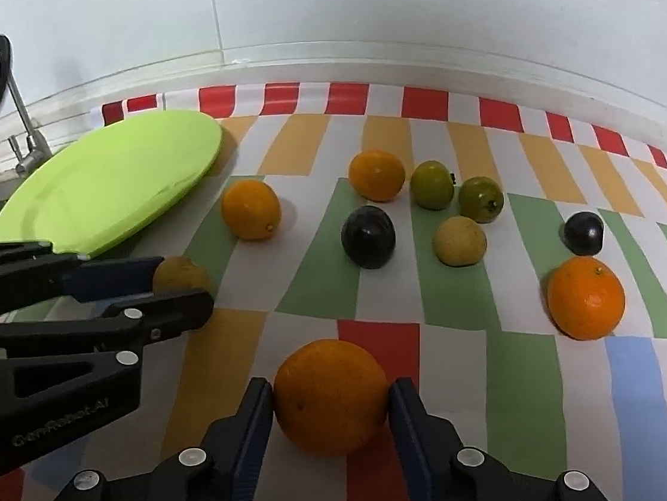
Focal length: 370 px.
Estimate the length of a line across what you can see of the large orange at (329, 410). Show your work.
True size ~ 3.8 cm
Edges: (328, 455), (333, 339)
Apparent size = sqrt((333 - 328)**2 + (455 - 339)**2) = 116 px
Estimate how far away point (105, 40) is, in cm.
29.3
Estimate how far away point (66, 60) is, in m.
0.306
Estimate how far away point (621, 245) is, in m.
0.195
